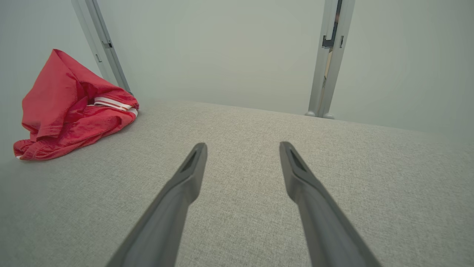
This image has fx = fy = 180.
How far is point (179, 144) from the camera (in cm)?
33.9
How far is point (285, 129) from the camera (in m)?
0.366
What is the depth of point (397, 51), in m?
0.514
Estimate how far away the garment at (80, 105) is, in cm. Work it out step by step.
Actual span ~ 19.7 cm
Endpoints: (48, 159), (98, 76)
Apparent span = sqrt((98 - 48)**2 + (159 - 76)**2) = 97 px
Distance = focal length * actual span / apparent span = 180 * 19.7 / 97 = 36.6 cm
